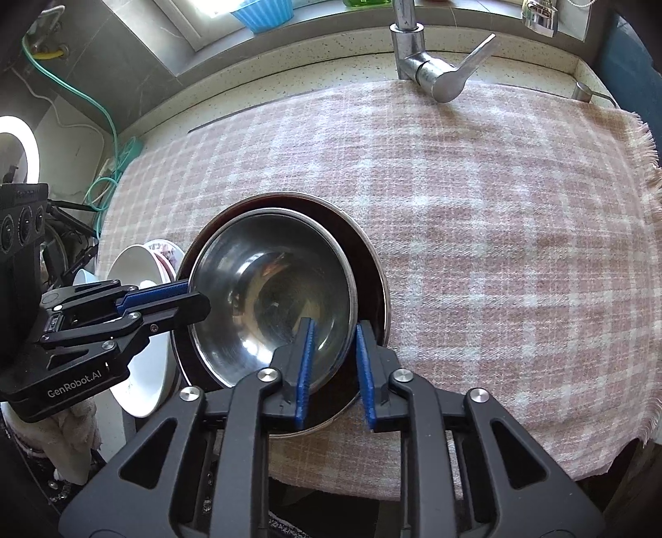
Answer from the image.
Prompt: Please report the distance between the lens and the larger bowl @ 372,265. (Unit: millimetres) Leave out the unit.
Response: 123

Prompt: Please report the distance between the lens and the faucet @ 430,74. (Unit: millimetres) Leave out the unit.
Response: 185

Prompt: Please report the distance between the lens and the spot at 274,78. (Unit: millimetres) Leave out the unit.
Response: 365

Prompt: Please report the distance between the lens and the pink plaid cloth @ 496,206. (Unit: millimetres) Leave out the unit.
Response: 178

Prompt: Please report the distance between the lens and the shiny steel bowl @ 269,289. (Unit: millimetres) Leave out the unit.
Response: 166

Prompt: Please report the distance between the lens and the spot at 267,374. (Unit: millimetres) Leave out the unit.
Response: 76

